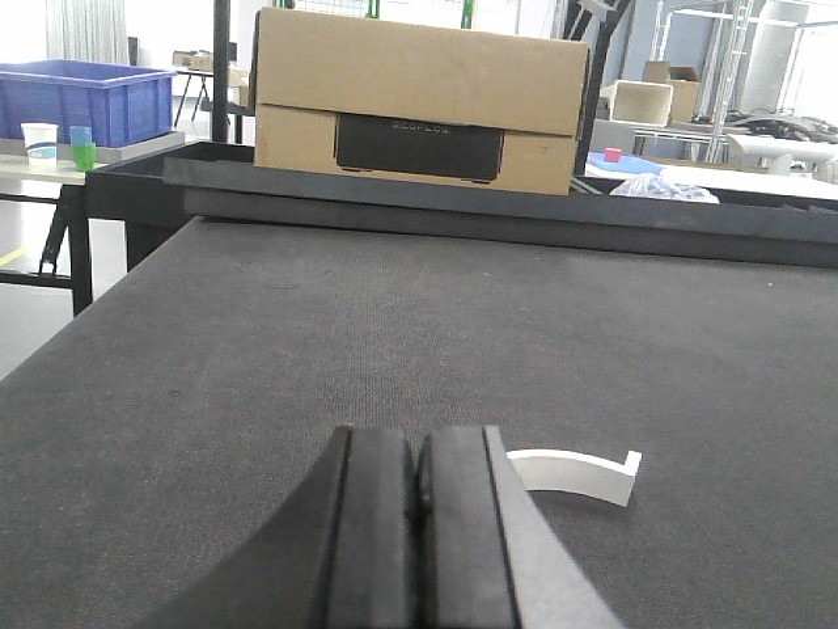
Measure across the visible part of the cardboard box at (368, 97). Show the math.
True size ~ 46.4 cm
Opposite edges: (255, 86), (578, 119)
Apparent size = sqrt((578 - 255)**2 + (119 - 86)**2) = 325 px
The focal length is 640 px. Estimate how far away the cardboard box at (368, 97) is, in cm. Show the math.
Distance from the camera = focal length * true size / apparent size = 640 * 46.4 / 325 = 91.4 cm
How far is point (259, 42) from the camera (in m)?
0.911
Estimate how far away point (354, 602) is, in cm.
7.1
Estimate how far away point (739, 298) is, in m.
0.799
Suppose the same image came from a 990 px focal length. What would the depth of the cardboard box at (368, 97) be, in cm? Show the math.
Distance from the camera = focal length * true size / apparent size = 990 * 46.4 / 325 = 141.3 cm
